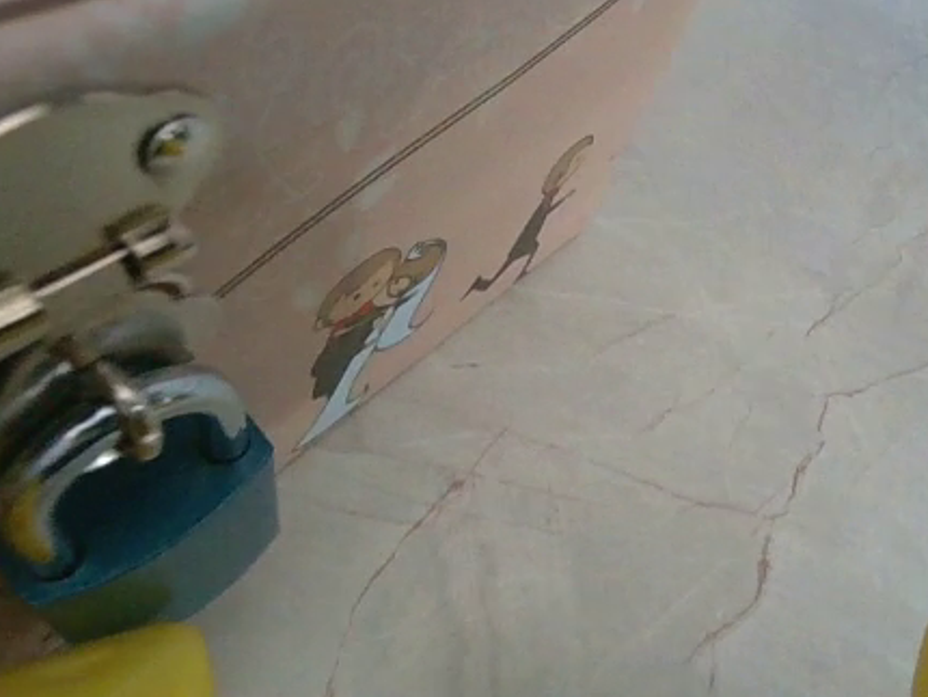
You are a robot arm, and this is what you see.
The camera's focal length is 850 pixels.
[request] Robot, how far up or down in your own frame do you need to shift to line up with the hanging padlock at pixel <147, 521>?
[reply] up: 0.02 metres
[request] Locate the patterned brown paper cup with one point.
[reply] not found
